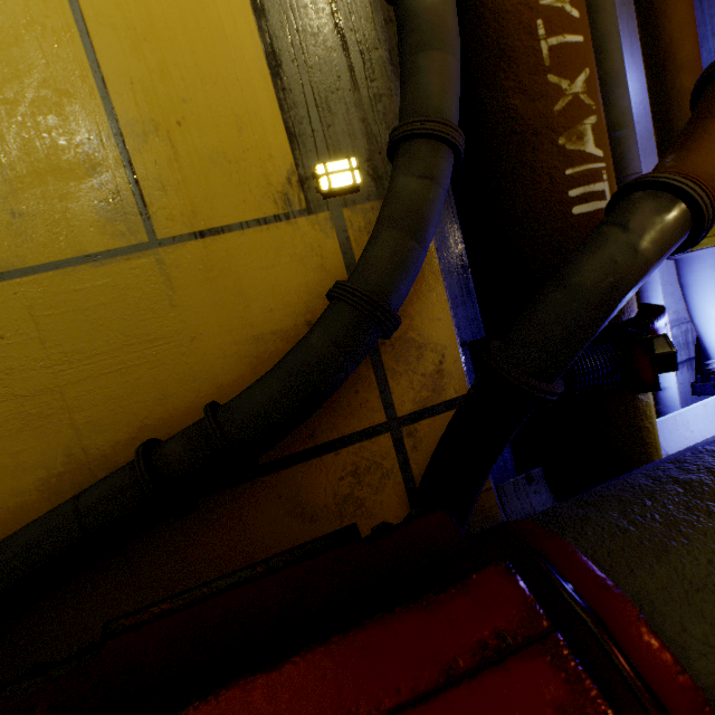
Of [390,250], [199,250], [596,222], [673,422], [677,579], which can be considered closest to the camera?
[677,579]

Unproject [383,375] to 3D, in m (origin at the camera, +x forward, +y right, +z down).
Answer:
(1.73, 0.13, 0.09)

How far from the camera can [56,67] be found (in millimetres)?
1358

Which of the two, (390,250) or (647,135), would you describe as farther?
(647,135)

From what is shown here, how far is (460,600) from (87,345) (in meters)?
1.58

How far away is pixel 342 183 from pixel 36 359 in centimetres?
143

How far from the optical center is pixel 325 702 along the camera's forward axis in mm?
648

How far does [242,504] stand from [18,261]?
4.33ft

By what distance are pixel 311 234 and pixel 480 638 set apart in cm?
150

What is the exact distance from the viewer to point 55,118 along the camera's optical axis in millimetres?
1368

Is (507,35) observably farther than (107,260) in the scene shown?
Yes

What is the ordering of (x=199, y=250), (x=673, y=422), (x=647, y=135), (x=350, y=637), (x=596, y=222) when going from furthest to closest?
(x=647, y=135), (x=673, y=422), (x=596, y=222), (x=199, y=250), (x=350, y=637)

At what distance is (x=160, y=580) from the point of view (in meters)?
1.56

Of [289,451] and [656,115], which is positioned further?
[656,115]

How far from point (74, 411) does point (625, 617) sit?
1862 millimetres

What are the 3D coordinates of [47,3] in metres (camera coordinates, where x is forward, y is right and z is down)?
(1.34, -1.16, -1.32)

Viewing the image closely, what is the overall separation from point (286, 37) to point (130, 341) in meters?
1.45

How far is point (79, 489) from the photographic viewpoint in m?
1.47

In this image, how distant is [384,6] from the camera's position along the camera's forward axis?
2051 millimetres

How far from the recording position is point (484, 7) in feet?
5.07

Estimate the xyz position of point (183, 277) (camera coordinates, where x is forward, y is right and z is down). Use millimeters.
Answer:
(1504, -731, -336)

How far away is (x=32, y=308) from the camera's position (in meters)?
1.39

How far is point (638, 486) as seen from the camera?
106cm
